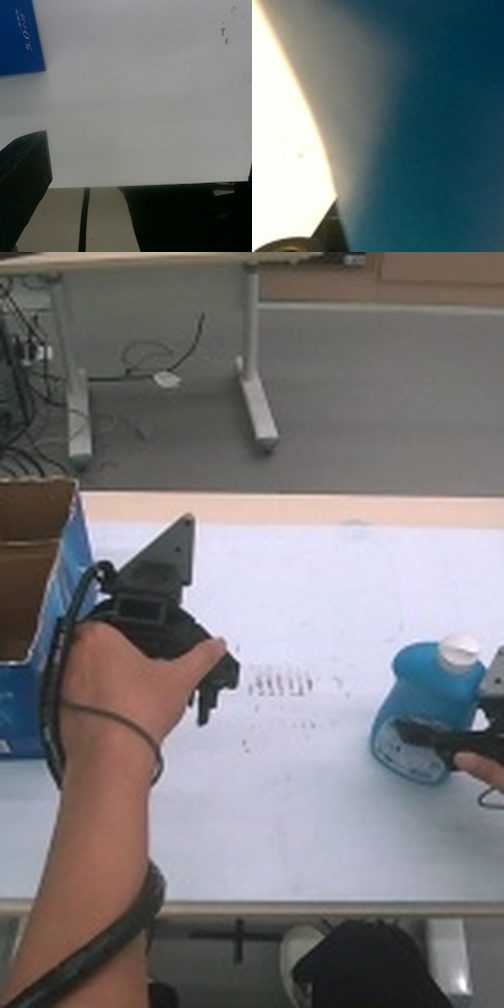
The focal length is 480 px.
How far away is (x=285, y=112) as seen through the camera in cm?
24.8

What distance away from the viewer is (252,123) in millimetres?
246

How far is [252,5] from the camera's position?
328mm

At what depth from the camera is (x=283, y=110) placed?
0.817 ft

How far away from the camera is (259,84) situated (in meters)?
0.267

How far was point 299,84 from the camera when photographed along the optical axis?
263mm
